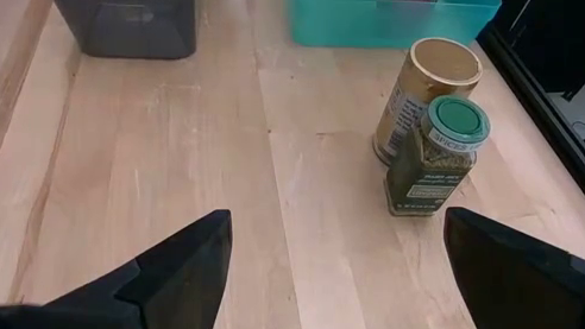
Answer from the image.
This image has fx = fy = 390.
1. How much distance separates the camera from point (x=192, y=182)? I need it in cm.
33.6 cm.
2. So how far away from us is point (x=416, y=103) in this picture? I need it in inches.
11.8 in.
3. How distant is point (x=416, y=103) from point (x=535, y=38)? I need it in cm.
160.5 cm.
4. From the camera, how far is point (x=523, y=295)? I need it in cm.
7.1 cm.
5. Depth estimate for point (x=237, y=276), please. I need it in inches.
11.5 in.
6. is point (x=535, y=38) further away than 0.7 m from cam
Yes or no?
Yes.
